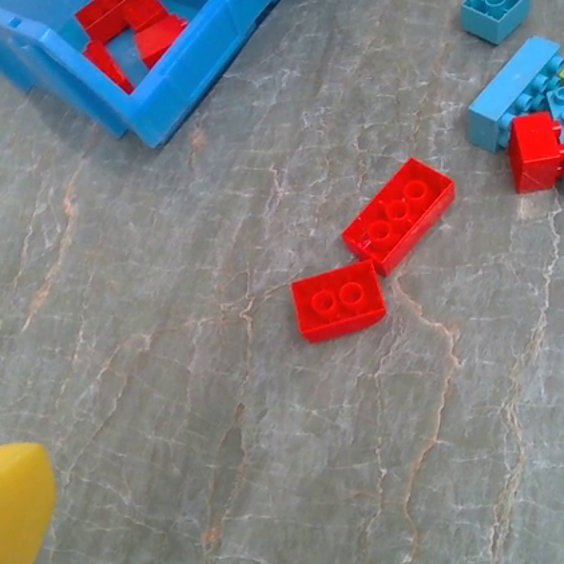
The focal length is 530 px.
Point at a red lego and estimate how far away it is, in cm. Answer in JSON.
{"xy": [416, 195], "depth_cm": 30.9}
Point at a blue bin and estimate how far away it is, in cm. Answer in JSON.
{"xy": [10, 38], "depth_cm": 33.9}
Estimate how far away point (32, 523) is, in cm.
8.8
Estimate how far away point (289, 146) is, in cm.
36.8
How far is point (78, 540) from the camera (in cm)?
29.5
